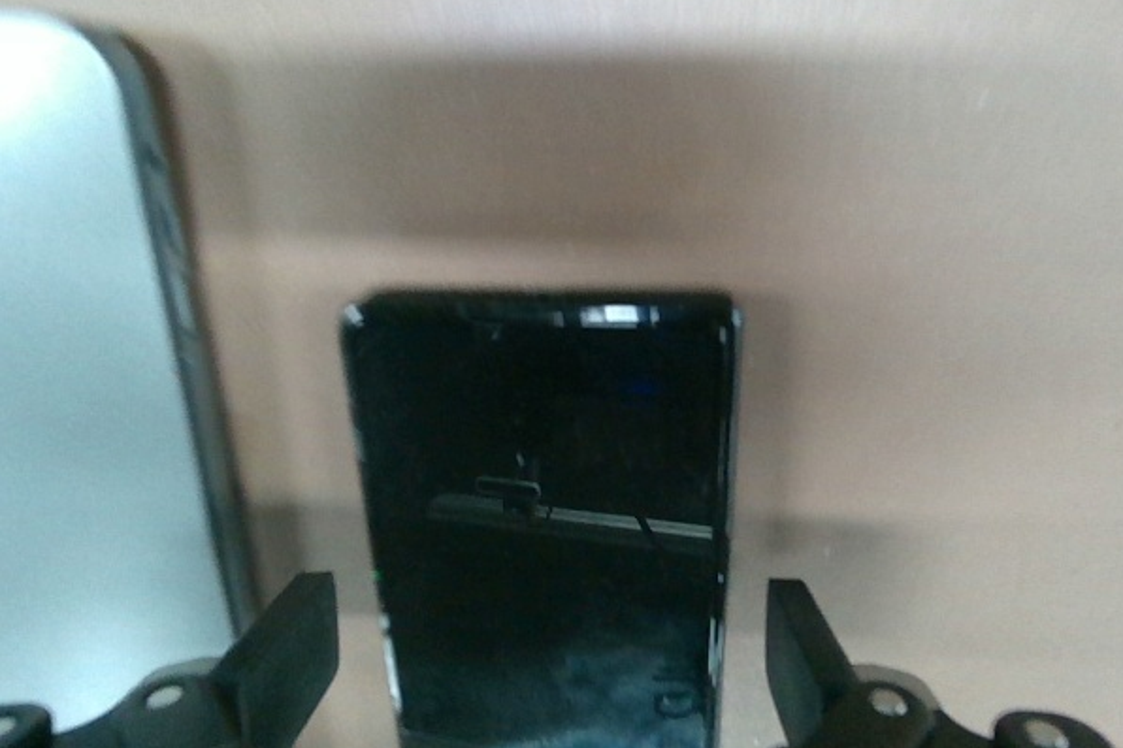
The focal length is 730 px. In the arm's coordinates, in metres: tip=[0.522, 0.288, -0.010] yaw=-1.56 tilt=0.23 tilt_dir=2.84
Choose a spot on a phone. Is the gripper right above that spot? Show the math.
Phone: pixel (547, 434)
Where the gripper would land: (559, 594)
Offset right in the picture ~ 0.001 m
Offset up in the picture ~ 0.049 m
Picture right, in the arm's axes = (cos(yaw), sin(yaw)) = (cos(-1.56), sin(-1.56)) = (0.011, -1.000)
Picture up, in the arm's axes = (-sin(yaw), cos(yaw)) = (1.000, 0.011)
Move = offset right * picture right + offset up * picture up = 0.001 * (0.011, -1.000) + 0.049 * (1.000, 0.011) = (0.049, 0.000) m
Goal = tip + move = (0.522, 0.288) + (0.049, 0.000) = (0.571, 0.288) m
Distance to move = sqrt(0.049**2 + 0.000**2) = 0.049 m
Lined up (within 0.02 m)? 0.049 >= 0.02, so no
